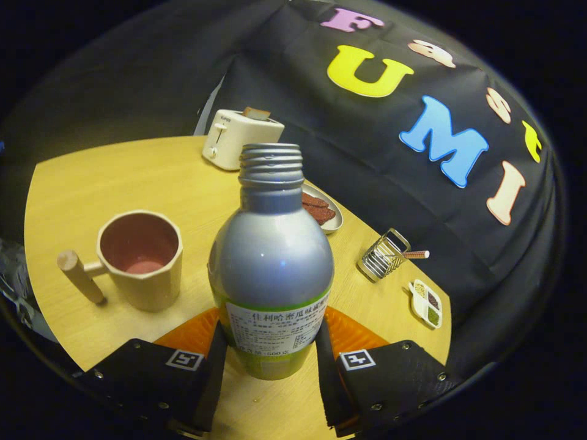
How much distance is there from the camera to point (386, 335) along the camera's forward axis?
27.7 cm

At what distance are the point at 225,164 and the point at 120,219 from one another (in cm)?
35.7

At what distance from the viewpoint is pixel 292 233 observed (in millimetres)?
79

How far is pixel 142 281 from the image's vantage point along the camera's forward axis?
111 millimetres

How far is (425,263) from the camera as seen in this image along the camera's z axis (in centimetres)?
62.4

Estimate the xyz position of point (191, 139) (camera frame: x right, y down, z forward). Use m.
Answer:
(-0.367, -0.347, 0.612)

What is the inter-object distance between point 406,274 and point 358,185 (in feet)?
1.25

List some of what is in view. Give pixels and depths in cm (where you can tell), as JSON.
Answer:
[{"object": "small divided dish", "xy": [426, 302], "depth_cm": 37.3}, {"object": "orange ribbed coaster", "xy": [191, 333], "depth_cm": 8.6}, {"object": "wire rack", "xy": [383, 255]}, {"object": "silver bottle", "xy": [271, 263], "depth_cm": 7.2}, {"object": "round wooden table", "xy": [123, 178], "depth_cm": 32.6}, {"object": "beige cup", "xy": [143, 260], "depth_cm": 18.7}]

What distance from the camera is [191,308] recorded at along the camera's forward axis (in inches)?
7.54

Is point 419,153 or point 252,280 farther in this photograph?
point 419,153

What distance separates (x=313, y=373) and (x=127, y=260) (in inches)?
10.66

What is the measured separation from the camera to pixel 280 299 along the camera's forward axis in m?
0.07

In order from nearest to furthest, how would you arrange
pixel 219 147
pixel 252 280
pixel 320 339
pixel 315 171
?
1. pixel 252 280
2. pixel 320 339
3. pixel 219 147
4. pixel 315 171

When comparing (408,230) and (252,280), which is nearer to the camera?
(252,280)

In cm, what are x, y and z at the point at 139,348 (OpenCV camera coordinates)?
(-7.1, 7.0, 5.3)

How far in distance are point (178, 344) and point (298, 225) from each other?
9.6 cm

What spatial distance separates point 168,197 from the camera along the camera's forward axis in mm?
336

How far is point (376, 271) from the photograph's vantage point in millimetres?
387
